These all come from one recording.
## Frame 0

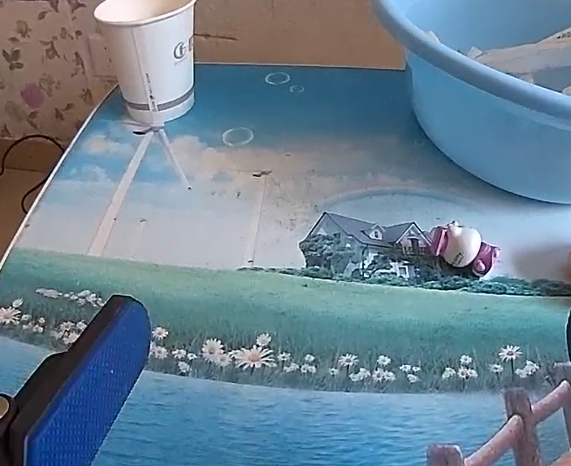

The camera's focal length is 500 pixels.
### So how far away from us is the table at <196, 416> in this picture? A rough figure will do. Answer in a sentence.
In camera coordinates, the table at <196, 416> has a depth of 0.21 meters.

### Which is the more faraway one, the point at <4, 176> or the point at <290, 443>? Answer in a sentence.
Seen from the camera, of the point at <4, 176> and the point at <290, 443> the further one is the point at <4, 176>.

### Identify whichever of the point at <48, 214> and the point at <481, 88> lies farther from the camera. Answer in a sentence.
Of the point at <48, 214> and the point at <481, 88>, the camera is farther from the point at <48, 214>.

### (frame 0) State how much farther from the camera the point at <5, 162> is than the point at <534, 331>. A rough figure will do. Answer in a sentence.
The range offset of the point at <5, 162> beyond the point at <534, 331> is 0.91 meters.

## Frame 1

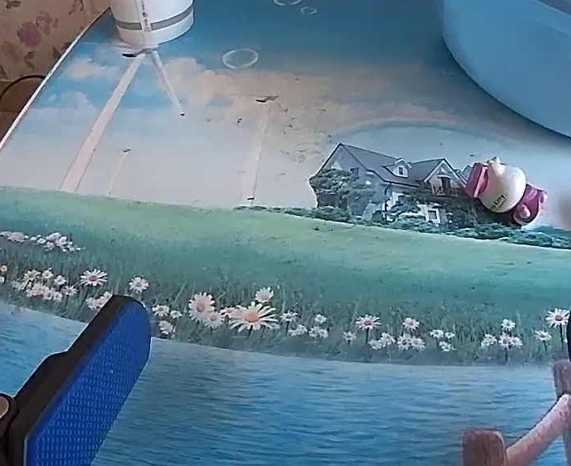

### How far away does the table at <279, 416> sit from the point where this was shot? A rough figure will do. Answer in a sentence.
The distance from the camera to the table at <279, 416> is 0.16 meters.

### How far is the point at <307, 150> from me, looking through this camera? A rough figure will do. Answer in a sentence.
The point at <307, 150> sits 0.24 meters from the camera.

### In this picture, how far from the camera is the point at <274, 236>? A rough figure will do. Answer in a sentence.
The point at <274, 236> sits 0.21 meters from the camera.

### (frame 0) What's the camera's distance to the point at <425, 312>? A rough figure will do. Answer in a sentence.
The camera sees the point at <425, 312> at a depth of 0.24 meters.

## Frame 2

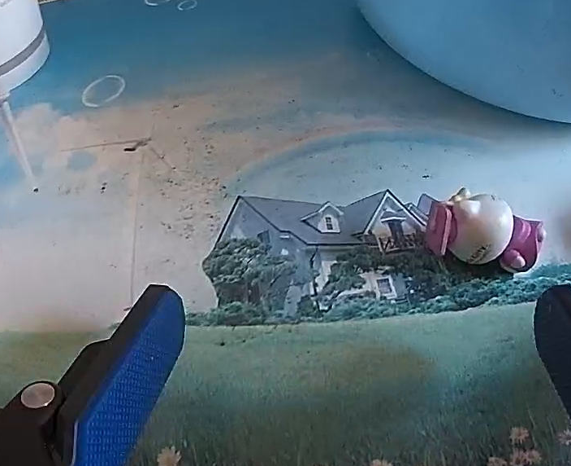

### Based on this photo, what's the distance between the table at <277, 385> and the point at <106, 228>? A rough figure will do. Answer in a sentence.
The actual distance between the table at <277, 385> and the point at <106, 228> is close to 0.08 meters.

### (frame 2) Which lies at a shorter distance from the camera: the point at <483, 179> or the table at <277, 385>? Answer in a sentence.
Depth-wise, of the point at <483, 179> and the table at <277, 385>, the nearer is the table at <277, 385>.

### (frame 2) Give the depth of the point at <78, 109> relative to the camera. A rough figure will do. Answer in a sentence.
The distance between the lens and the point at <78, 109> is 0.21 meters.

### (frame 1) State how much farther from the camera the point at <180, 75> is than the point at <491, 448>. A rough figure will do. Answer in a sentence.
The camera's distance to the point at <180, 75> is greater than its distance to the point at <491, 448> by 0.13 meters.

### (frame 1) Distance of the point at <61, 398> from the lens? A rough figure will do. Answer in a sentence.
The point at <61, 398> appears at a camera distance of 0.08 meters.

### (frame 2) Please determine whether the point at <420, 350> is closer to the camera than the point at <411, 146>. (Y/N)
Y.

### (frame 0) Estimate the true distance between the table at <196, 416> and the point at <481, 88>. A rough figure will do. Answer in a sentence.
The estimated distance from the point at <481, 88> to the table at <196, 416> is 0.19 meters.

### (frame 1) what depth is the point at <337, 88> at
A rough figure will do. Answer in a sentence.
The distance from the camera to the point at <337, 88> comes out to 0.27 meters.

